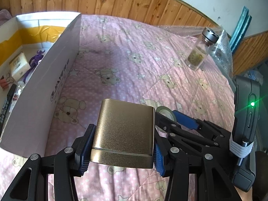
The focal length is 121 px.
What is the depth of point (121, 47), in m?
0.38
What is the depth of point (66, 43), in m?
0.19
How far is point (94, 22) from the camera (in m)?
0.47
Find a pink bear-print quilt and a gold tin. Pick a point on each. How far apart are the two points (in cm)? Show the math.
Pink bear-print quilt: at (122, 67), depth ≈ 32.3 cm
Gold tin: at (125, 132), depth ≈ 9.1 cm
Gap across the image ≈ 10.4 cm
Depth gap = 32.3 - 9.1 = 23.2 cm
Straight-line distance = √(gap across the image² + depth gap²) = √(10.4² + 23.2²) = 25.4 cm
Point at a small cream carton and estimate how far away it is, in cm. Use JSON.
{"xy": [18, 66], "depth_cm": 20.6}
